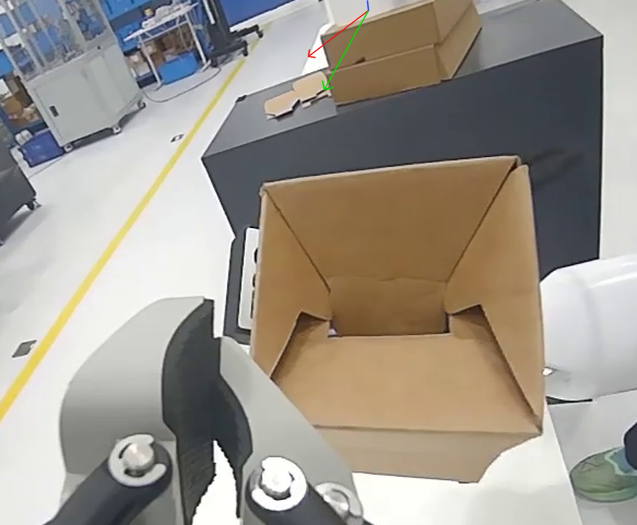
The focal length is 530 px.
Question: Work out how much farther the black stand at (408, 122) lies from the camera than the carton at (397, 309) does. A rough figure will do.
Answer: Depth difference is 860 millimetres.

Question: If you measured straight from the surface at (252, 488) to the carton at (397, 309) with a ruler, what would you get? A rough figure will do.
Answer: Around 109 millimetres, point to point.

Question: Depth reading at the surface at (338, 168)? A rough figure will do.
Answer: Close to 1103 millimetres.

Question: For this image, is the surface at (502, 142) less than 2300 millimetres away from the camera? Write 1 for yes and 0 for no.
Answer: 1

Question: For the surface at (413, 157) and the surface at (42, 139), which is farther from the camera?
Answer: The surface at (42, 139) is farther.

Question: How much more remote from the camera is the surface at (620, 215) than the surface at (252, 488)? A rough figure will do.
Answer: 1945 millimetres.

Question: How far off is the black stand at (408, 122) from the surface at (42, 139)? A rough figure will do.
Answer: It comes to 5492 millimetres.

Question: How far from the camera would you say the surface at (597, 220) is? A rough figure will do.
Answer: That's 1113 millimetres.

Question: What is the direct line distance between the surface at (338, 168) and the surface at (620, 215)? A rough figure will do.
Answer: My estimate is 1353 millimetres.

